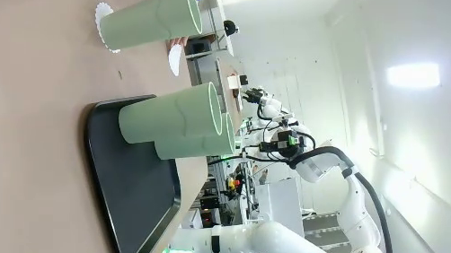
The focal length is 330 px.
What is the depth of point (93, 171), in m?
0.427
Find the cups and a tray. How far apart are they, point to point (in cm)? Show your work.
Cups: pixel (169, 118), depth ≈ 49.4 cm
Tray: pixel (134, 199), depth ≈ 55.0 cm
Gap across the image ≈ 14.2 cm
Depth gap = 55.0 - 49.4 = 5.6 cm
Straight-line distance = √(gap across the image² + depth gap²) = √(14.2² + 5.6²) = 15.3 cm
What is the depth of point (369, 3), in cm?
287.0
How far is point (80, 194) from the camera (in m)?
0.403
